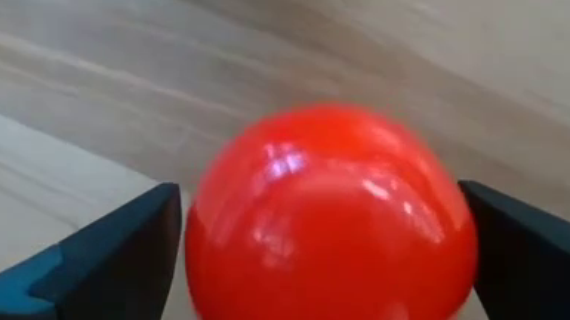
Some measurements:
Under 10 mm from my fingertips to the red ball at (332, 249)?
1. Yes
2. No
2. No
